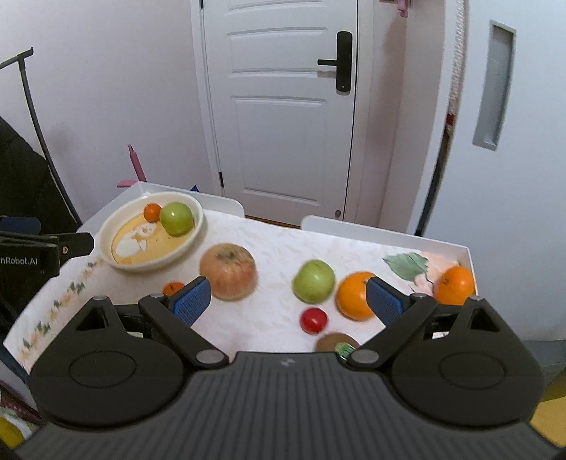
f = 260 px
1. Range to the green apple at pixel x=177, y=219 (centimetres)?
39.8 centimetres
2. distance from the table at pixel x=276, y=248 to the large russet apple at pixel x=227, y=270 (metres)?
0.122 metres
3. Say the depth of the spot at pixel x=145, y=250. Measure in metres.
0.393 metres
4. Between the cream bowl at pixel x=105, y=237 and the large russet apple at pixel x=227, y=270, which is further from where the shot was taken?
the cream bowl
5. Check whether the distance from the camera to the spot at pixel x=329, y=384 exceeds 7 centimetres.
no
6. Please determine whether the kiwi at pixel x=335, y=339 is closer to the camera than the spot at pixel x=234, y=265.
yes
